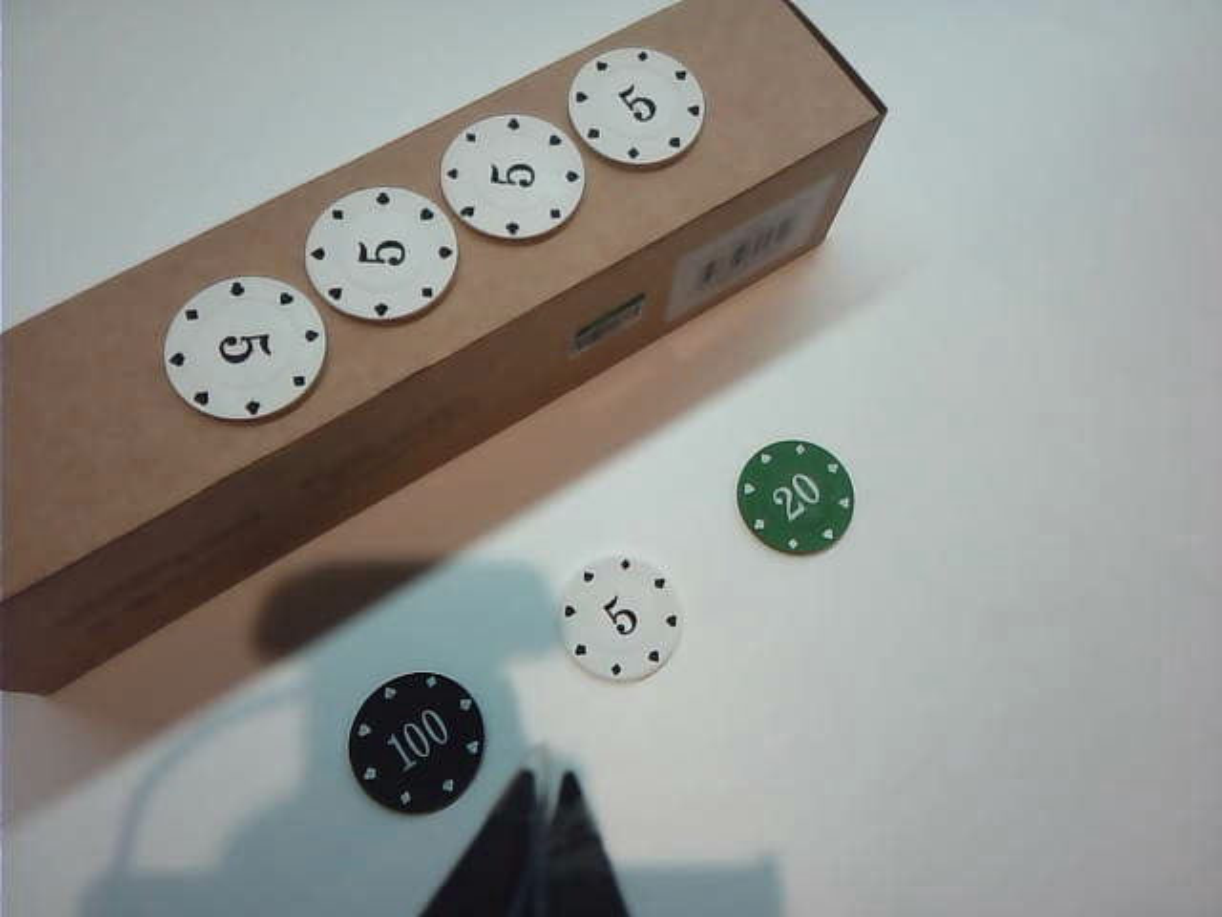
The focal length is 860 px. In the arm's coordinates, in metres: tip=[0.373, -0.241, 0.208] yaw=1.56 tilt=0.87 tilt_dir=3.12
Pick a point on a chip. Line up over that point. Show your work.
Chip: pixel (797, 497)
Going straight down, the gripper lands at: (580, 800)
Error right in the image ≈ 0.067 m
Error up in the image ≈ 0.095 m
Image right, in the arm's axes = (cos(yaw), sin(yaw)) = (cos(1.56), sin(1.56)) = (0.011, 1.000)
Image up, in the arm's axes = (-sin(yaw), cos(yaw)) = (-1.000, 0.011)
Move = error right × image right + error up × image up = 0.067 × (0.011, 1.000) + 0.095 × (-1.000, 0.011) = (-0.094, 0.068) m
New position = tip + move = (0.373, -0.241) + (-0.094, 0.068) = (0.279, -0.173) m
Distance to move = √((-0.094)² + 0.068²) = 0.116 m
Already lined up (within 0.02 m)? 0.116 ≥ 0.02, so no
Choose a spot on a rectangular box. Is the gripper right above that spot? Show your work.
Rectangular box: pixel (384, 325)
Going straight down, the gripper lands at: (580, 800)
Error right in the image ≈ -0.053 m
Error up in the image ≈ 0.112 m
Image right, in the arm's axes = (cos(yaw), sin(yaw)) = (cos(1.56), sin(1.56)) = (0.011, 1.000)
Image up, in the arm's axes = (-sin(yaw), cos(yaw)) = (-1.000, 0.011)
Move = error right × image right + error up × image up = -0.053 × (0.011, 1.000) + 0.112 × (-1.000, 0.011) = (-0.113, -0.052) m
New position = tip + move = (0.373, -0.241) + (-0.113, -0.052) = (0.260, -0.293) m
Distance to move = √((-0.113)² + (-0.052)²) = 0.124 m
Lined up (within 0.02 m)? 0.124 ≥ 0.02, so no
